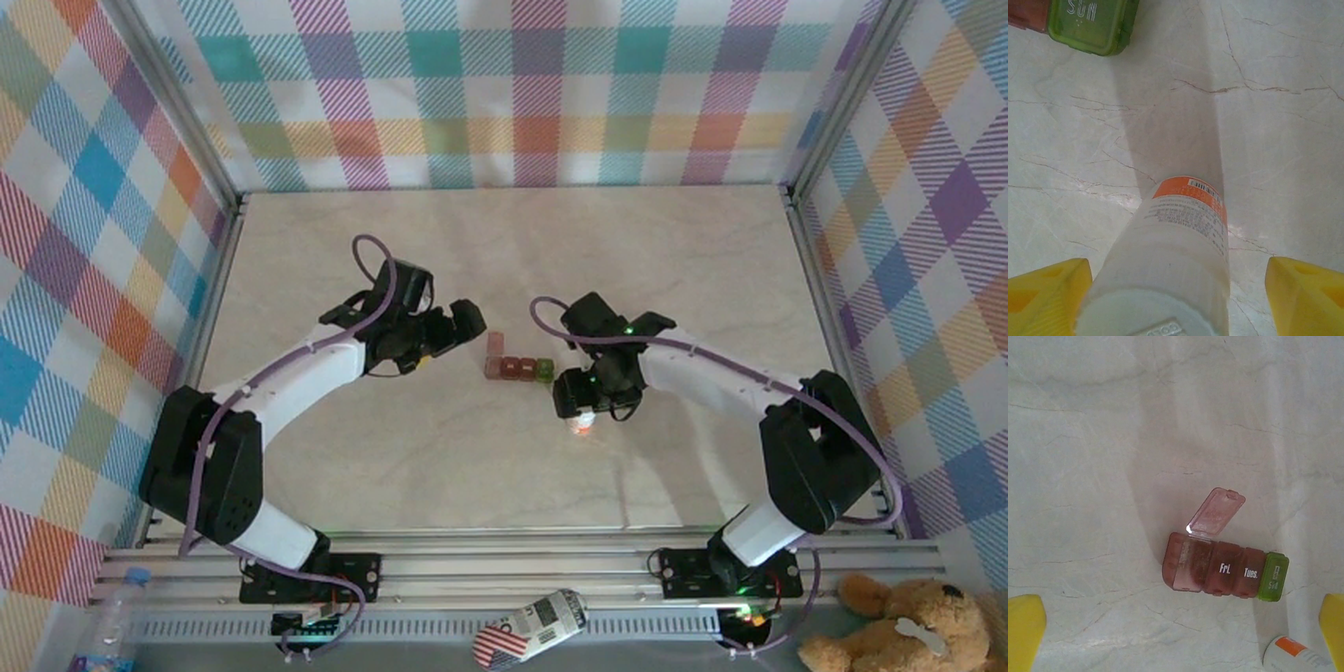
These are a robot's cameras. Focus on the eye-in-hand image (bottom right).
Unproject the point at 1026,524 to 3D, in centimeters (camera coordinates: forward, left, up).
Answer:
(15.7, 8.5, -1.2)

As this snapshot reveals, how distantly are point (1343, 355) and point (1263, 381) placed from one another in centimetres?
13.5

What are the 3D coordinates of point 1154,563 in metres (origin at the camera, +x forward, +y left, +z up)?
(0.201, 0.015, -0.043)

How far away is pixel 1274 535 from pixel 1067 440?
0.201 metres

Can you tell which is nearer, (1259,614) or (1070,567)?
(1070,567)

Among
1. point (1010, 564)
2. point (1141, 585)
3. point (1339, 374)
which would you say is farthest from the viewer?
point (1339, 374)

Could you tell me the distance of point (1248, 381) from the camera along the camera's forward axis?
0.762ft

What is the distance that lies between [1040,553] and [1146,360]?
0.141m

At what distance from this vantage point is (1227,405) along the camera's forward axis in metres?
0.223

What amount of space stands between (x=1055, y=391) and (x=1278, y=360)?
198mm

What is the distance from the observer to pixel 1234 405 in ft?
0.743

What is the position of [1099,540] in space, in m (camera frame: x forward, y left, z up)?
(0.179, 0.049, -0.024)

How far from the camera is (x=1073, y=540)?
0.559 ft

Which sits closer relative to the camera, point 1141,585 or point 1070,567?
point 1070,567

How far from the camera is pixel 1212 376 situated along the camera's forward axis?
0.213m

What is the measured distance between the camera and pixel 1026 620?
0.269 ft

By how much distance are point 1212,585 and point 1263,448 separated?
13.1 cm

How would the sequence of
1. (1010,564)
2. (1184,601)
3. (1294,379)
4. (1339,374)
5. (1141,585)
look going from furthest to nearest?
(1339,374) > (1294,379) > (1184,601) > (1141,585) > (1010,564)

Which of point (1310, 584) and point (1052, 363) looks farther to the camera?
point (1310, 584)

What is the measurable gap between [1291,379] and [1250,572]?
7.32 inches

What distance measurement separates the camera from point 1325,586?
0.319 metres

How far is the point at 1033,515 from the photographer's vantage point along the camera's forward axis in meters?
0.158

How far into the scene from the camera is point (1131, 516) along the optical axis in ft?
0.619
